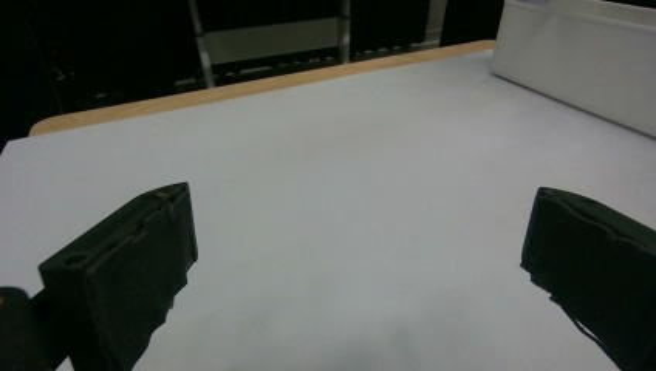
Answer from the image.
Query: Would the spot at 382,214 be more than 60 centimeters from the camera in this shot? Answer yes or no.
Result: no
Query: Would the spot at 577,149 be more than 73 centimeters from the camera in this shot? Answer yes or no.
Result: no
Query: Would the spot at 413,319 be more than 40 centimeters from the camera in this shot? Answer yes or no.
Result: no
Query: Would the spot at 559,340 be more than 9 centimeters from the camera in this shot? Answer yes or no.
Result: yes
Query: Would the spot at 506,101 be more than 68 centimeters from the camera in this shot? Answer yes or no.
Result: no
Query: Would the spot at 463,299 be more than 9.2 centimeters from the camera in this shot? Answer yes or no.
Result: yes
